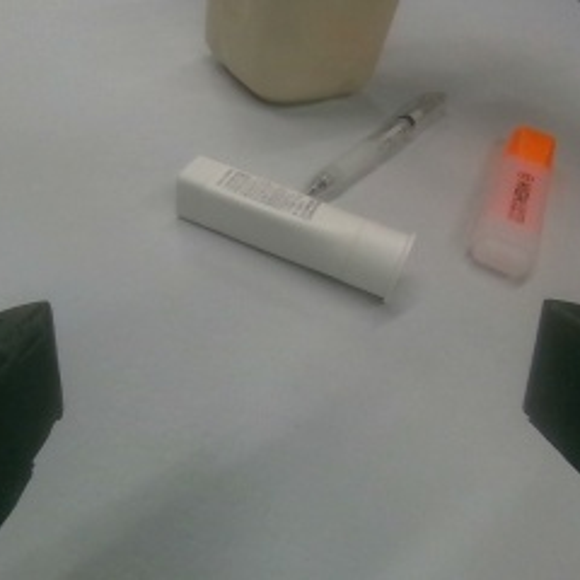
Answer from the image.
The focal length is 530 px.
To touch the highlighter @ 506,235 and then the white tube @ 233,201, should the gripper travel to the right or left? -> Left
Seen from the camera, does reaching the highlighter @ 506,235 from its left put the hand between the white tube @ 233,201 and the highlighter @ 506,235? -> Yes
If pixels are streamed from the bottom row upward, does the pen @ 409,119 arrive before the highlighter @ 506,235? -> No
